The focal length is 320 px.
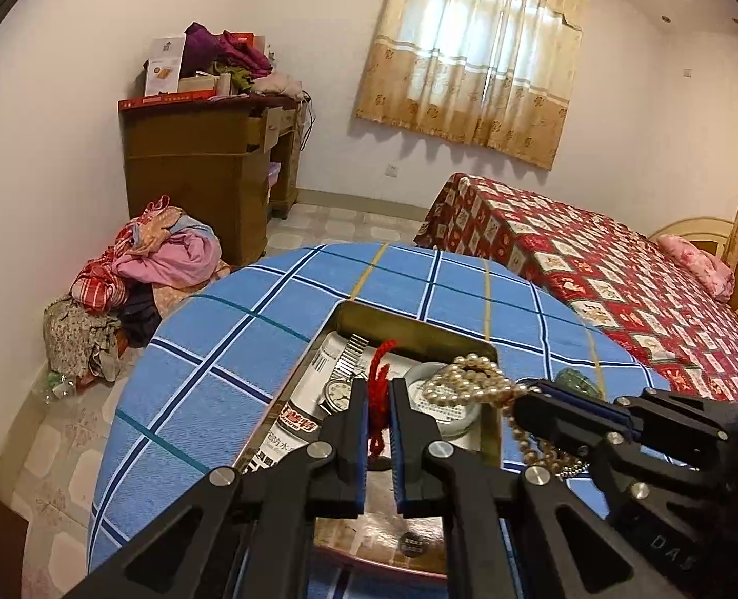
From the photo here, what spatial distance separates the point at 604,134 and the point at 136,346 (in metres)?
3.189

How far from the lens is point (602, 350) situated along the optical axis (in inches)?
12.96

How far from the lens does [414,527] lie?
160 millimetres

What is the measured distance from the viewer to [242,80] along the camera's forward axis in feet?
3.529

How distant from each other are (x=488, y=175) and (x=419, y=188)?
53.6 centimetres

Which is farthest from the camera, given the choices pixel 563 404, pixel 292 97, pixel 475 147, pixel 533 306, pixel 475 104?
pixel 475 147

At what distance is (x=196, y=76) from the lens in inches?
34.90

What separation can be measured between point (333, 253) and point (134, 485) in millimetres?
350

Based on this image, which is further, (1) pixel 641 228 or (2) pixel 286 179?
(1) pixel 641 228

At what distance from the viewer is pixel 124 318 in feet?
2.796

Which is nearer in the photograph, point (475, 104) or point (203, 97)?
point (203, 97)

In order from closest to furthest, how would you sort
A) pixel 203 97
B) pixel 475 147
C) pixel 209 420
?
pixel 209 420
pixel 203 97
pixel 475 147

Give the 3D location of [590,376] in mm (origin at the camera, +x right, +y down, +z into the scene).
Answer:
(261, 90, 298)

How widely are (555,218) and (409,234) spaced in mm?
1174

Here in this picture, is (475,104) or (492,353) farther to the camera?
(475,104)

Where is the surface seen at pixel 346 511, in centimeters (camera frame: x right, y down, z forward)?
(-0.6, 5.2, 6.4)

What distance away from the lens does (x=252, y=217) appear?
4.058ft

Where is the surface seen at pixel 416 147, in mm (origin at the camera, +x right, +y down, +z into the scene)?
(325, -1065, 2017)

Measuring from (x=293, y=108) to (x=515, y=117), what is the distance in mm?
1471

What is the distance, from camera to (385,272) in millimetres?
398

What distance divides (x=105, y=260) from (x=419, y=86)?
1.982 metres

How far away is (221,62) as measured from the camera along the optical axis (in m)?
0.973

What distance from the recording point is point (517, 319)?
0.363 meters
